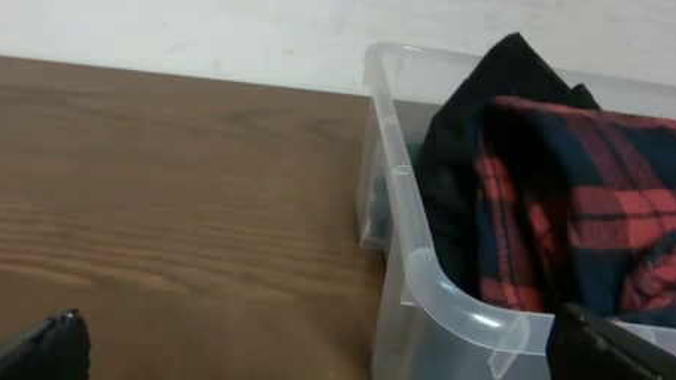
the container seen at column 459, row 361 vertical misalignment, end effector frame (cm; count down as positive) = 7.0
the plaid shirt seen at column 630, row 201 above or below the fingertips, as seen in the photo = above
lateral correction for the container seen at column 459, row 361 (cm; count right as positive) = 5.6
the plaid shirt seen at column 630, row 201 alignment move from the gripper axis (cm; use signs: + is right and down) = 13.9, 3.4
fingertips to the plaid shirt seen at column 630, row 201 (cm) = 17.8
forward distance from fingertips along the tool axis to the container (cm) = 5.4
